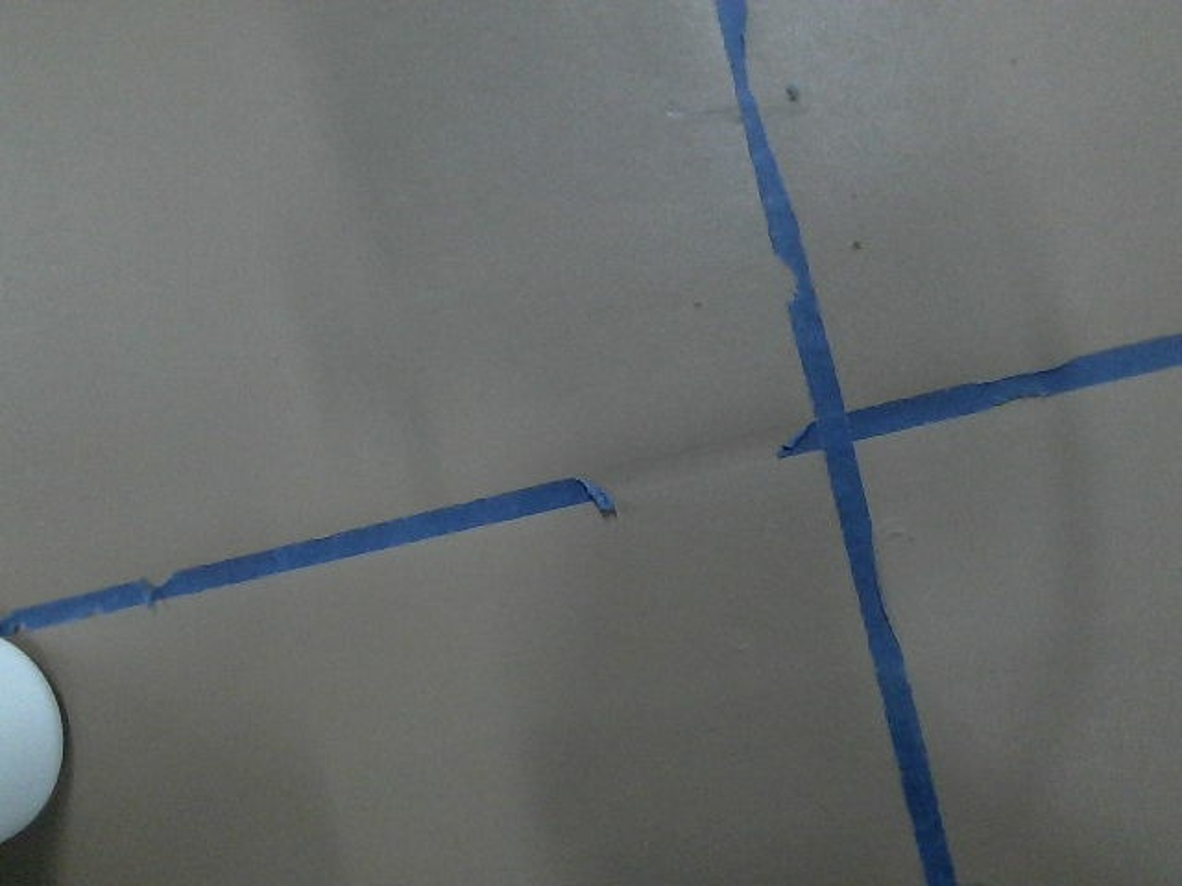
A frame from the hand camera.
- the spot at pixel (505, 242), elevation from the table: 0 centimeters
